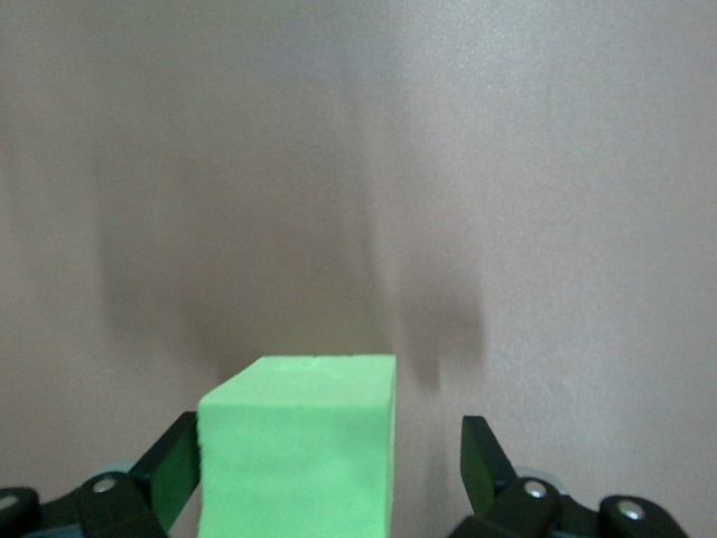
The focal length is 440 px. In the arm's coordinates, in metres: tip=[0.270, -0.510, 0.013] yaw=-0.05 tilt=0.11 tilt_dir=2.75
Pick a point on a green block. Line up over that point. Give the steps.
Green block: at (297, 430)
Where the gripper would land: (334, 438)
Offset right in the picture ≈ -0.004 m
Offset up in the picture ≈ 0.020 m
Picture right, in the arm's axes = (cos(yaw), sin(yaw)) = (cos(-0.05), sin(-0.05)) = (0.999, -0.050)
Picture up, in the arm's axes = (-sin(yaw), cos(yaw)) = (0.050, 0.999)
Move = offset right × picture right + offset up × picture up = -0.004 × (0.999, -0.050) + 0.020 × (0.050, 0.999) = (-0.003, 0.020) m
Goal = tip + move = (0.270, -0.510) + (-0.003, 0.020) = (0.267, -0.490) m
Distance to move = √((-0.003)² + 0.020²) = 0.02022 m
Already lined up (within 0.02 m)? 0.02022 ≥ 0.02, so no
